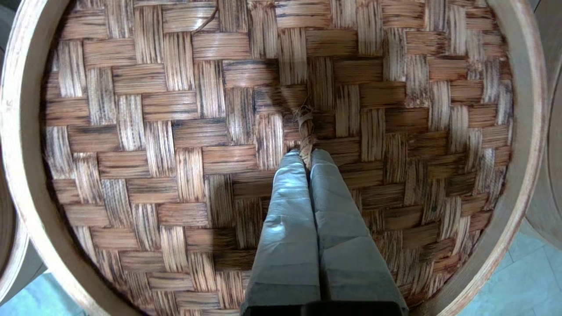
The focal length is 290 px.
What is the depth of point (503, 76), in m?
0.158
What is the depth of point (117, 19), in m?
0.131
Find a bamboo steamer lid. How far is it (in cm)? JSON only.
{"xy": [176, 90], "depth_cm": 13.7}
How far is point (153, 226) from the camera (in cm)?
15.1
